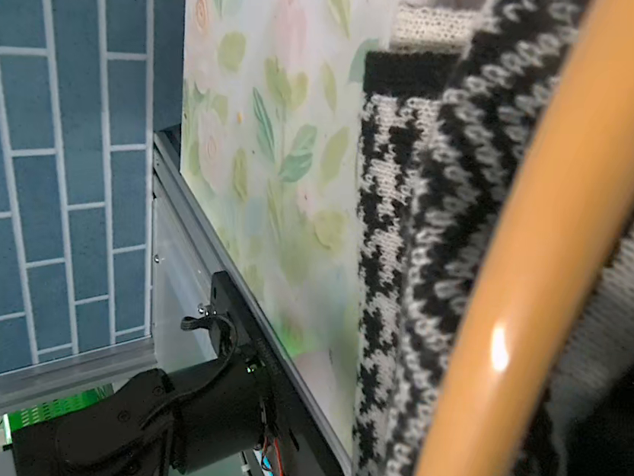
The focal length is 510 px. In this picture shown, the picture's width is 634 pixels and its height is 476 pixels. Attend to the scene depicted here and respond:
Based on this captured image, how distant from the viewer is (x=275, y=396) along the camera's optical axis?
0.350 meters

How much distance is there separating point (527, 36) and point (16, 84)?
19.92 inches

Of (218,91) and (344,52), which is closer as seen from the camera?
(344,52)

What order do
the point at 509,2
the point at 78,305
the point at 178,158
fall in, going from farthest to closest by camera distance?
the point at 78,305 → the point at 178,158 → the point at 509,2

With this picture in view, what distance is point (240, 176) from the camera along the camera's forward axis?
379 mm

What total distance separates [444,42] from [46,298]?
2.001ft

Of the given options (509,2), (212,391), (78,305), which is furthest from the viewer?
(78,305)

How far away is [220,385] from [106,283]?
357 millimetres

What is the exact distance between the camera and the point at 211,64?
15.75 inches

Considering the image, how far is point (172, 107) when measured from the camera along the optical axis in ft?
1.844

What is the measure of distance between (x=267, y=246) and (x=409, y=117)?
0.774 feet

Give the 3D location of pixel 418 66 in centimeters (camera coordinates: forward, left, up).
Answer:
(12.7, -2.7, 4.1)

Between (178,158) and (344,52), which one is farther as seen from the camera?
(178,158)

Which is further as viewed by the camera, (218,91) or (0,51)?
(0,51)

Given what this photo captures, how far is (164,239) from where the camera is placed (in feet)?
1.923

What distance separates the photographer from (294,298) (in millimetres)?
329

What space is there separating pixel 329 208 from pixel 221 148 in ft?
0.522

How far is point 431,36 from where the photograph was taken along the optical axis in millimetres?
129

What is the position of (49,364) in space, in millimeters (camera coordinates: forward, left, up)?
(679, 311, -140)

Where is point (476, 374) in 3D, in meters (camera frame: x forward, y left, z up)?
(0.060, -0.019, -0.015)

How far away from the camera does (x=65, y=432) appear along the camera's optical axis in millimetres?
296

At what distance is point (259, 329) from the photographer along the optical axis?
38.3cm

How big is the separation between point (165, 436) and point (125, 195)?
0.334 meters
